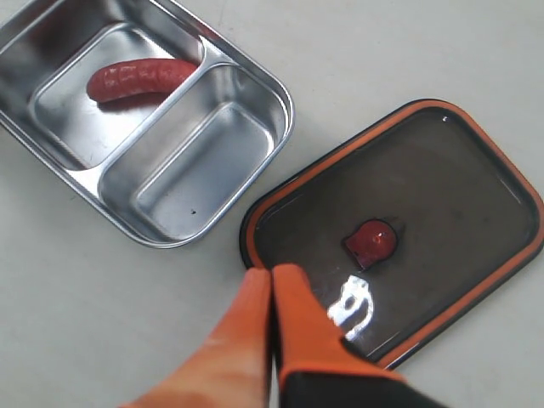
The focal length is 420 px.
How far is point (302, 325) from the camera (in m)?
0.084
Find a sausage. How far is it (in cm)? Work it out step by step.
Location: (148, 76)
Endpoints: (139, 60), (143, 92)
Size in the image = sqrt((143 - 139)^2 + (92 - 60)^2) = 32 px
Physical size ≈ 2.7 cm
Depth = focal length * physical size / size in the image = 420 * 2.7 / 32 = 35.4 cm
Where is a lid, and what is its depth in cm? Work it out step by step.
Location: (409, 223)
Endpoints: (330, 152), (459, 315)
Size in the image = sqrt((459 - 330)^2 + (315 - 152)^2) = 208 px
Physical size ≈ 16.0 cm
Depth = focal length * physical size / size in the image = 420 * 16.0 / 208 = 32.3 cm
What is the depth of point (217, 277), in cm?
33.1
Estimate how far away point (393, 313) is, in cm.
32.2
